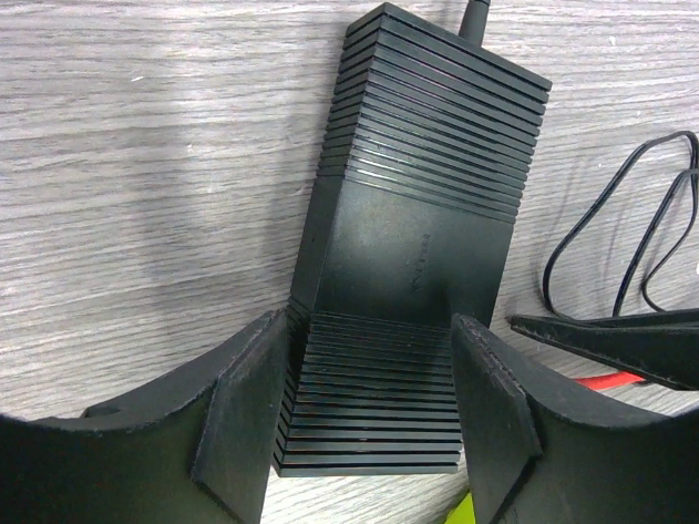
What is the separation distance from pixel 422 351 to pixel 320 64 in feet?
0.32

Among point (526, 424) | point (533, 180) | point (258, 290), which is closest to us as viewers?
point (526, 424)

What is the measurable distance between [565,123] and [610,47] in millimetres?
41

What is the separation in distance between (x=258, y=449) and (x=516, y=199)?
0.11 m

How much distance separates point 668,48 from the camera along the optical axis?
0.694 feet

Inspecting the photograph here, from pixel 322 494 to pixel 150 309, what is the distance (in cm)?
9.3

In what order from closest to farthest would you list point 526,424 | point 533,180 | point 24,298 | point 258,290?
point 526,424 < point 24,298 < point 258,290 < point 533,180

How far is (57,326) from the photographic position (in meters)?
0.14

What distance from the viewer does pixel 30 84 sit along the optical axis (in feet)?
0.42

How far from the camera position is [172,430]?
6.5 cm

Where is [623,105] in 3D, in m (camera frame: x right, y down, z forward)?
(0.122, -0.070, 0.206)

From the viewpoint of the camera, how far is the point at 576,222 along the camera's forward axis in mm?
205

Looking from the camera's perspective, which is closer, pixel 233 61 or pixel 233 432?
pixel 233 432

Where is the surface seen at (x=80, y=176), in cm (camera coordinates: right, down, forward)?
(-7.3, -2.3, 13.4)

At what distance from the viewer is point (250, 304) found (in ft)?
0.51

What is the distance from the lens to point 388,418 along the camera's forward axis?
15.4cm

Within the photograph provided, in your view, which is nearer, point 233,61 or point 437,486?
point 233,61

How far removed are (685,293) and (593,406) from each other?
0.22 m

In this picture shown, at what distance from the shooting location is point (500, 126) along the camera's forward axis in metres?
0.15

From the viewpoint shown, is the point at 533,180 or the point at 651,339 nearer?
the point at 651,339

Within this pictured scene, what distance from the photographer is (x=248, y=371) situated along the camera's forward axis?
101mm

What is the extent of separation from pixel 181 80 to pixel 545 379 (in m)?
0.12

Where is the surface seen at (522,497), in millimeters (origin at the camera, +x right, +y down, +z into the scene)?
(28, 38, 74)
